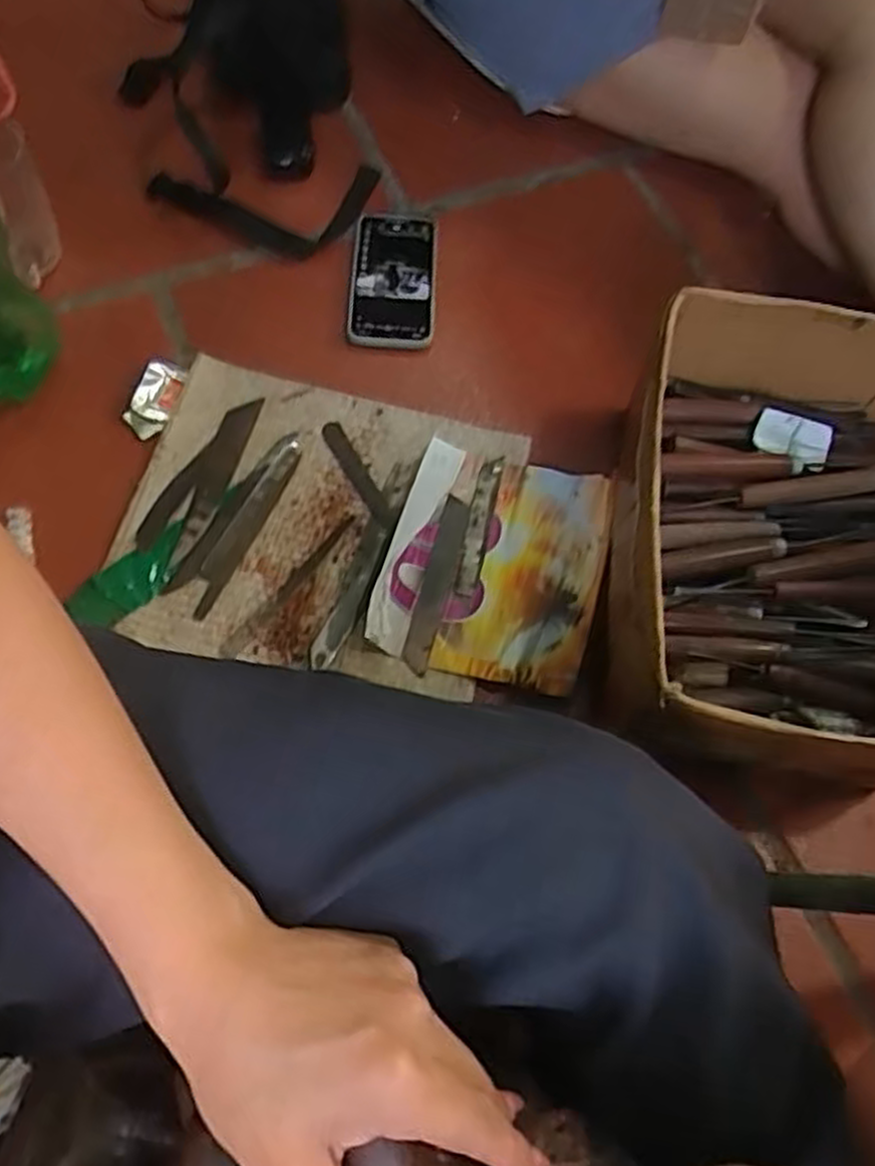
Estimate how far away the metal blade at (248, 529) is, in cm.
66.4
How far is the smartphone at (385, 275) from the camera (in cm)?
76.7
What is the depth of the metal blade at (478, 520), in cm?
67.5
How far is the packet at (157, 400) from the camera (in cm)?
69.1
